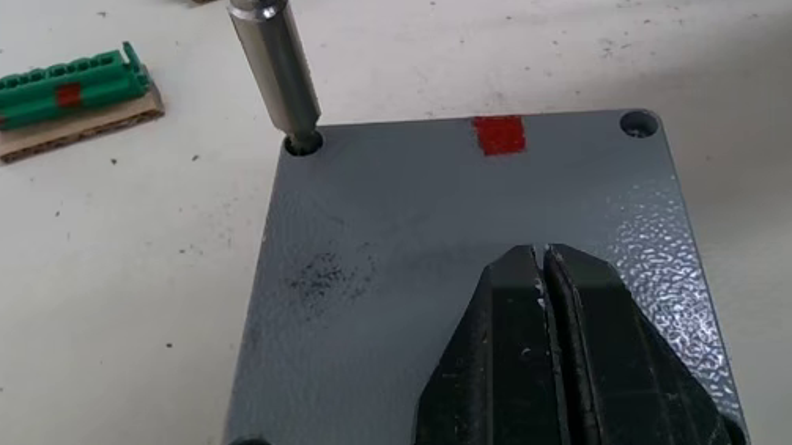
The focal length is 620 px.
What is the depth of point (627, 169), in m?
0.119
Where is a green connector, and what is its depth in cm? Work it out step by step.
Position in the image: (41, 95)
Edge pixels: (54, 65), (67, 113)
Apparent span = √((67 − 54)² + (113 − 65)²) = 50 px
Actual span ≈ 1.6 cm
Distance = focal length × actual span ÷ apparent span = 620 × 1.6 ÷ 50 = 19.8 cm
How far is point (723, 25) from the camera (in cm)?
22.7
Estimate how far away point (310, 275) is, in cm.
10.7
